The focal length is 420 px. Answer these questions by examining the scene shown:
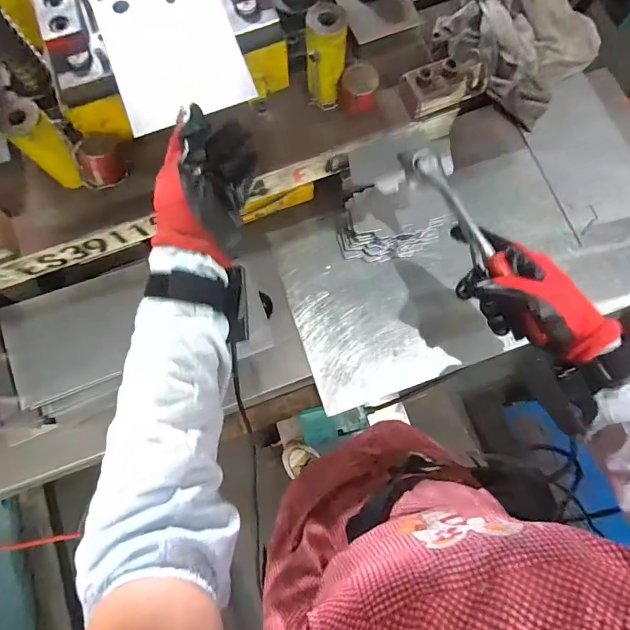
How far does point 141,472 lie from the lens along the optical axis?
286 millimetres

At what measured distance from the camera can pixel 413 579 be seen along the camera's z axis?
0.227 metres

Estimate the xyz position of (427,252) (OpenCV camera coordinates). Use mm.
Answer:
(153, -86, 575)

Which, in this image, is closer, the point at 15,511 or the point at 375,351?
the point at 375,351

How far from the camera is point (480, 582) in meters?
0.217

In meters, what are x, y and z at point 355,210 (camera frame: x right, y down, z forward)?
(0.052, -0.133, 0.534)

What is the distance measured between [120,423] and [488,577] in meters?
0.247

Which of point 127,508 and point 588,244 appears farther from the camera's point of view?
point 588,244

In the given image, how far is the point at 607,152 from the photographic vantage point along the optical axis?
0.616 meters

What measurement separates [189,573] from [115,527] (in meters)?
0.054

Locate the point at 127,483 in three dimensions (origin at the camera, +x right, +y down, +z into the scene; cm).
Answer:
(-12.4, 11.1, 28.5)

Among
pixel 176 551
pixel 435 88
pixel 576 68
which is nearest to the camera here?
pixel 176 551

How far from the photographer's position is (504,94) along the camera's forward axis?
599 millimetres

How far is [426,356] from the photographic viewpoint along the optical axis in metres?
0.552

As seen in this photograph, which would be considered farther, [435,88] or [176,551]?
[435,88]

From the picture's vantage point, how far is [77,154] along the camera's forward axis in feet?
1.402

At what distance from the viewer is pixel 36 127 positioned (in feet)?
1.238

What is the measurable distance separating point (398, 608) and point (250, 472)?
3.685ft

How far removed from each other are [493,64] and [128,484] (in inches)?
27.97

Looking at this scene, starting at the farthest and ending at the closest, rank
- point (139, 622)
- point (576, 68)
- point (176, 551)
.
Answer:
point (576, 68)
point (176, 551)
point (139, 622)

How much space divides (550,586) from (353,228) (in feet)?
1.348

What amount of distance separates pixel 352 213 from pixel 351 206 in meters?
0.010

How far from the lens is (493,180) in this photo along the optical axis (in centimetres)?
61.0
